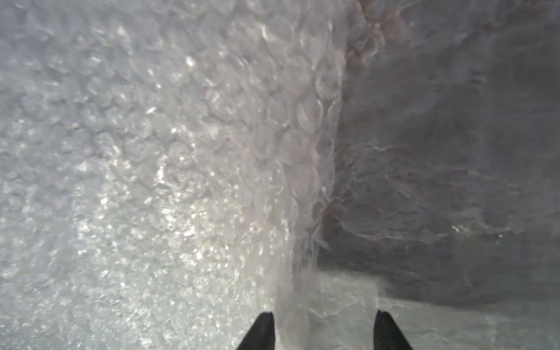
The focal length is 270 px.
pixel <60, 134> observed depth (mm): 127
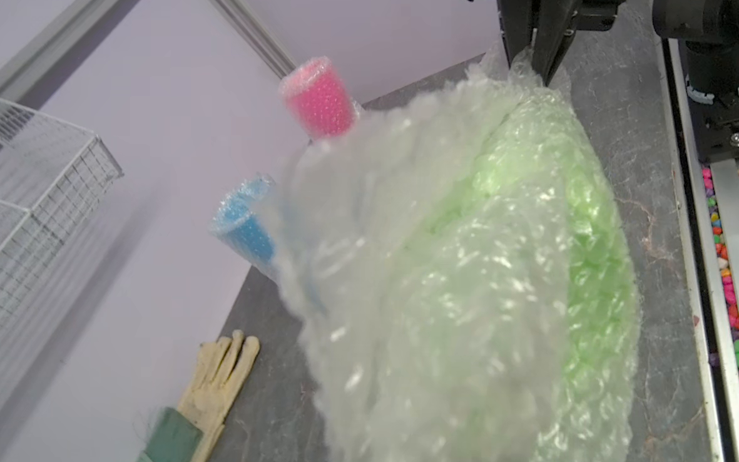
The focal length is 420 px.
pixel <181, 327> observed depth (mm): 782
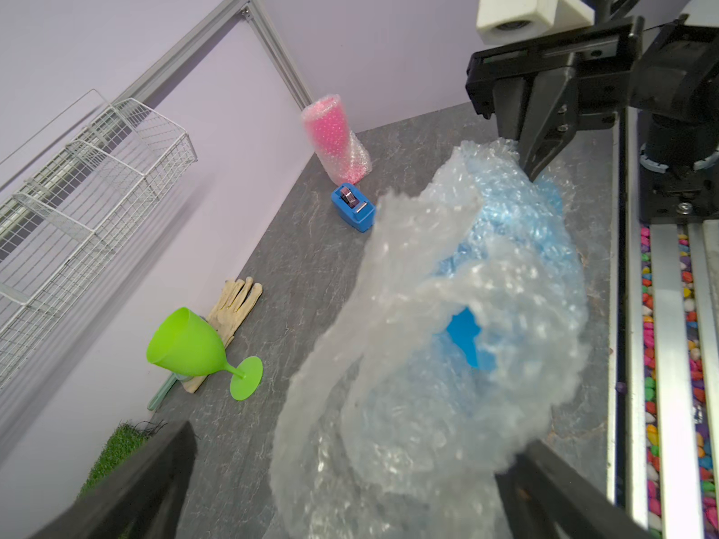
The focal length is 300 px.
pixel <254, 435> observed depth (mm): 460
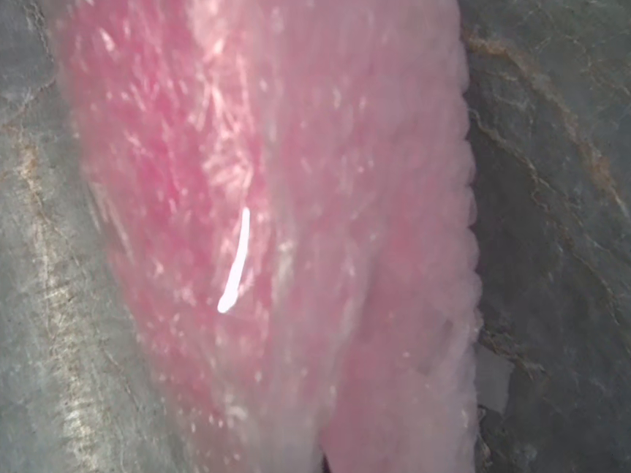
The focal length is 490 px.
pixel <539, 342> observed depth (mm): 228
